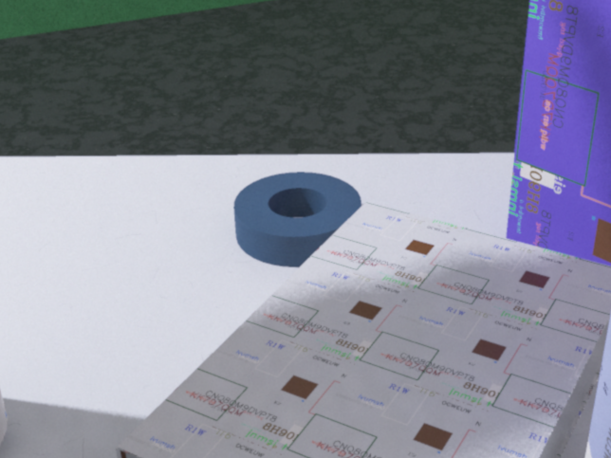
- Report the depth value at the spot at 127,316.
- 18 inches.
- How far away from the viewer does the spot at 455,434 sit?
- 14 inches.
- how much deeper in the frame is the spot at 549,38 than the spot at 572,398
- 3 inches.
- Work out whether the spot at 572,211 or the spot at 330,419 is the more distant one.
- The spot at 572,211.
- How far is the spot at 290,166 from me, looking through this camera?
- 23 inches.
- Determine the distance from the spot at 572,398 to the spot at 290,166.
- 10 inches.
